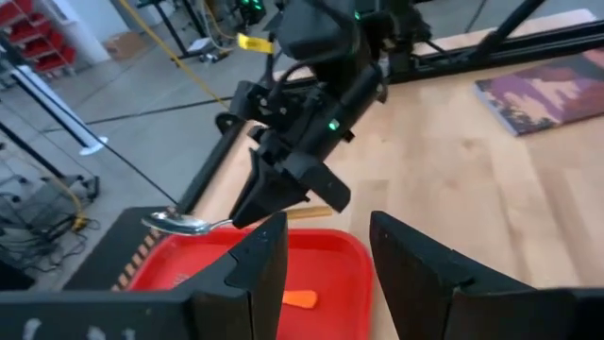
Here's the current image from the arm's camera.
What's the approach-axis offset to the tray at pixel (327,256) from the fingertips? Looks like 25.3 centimetres.
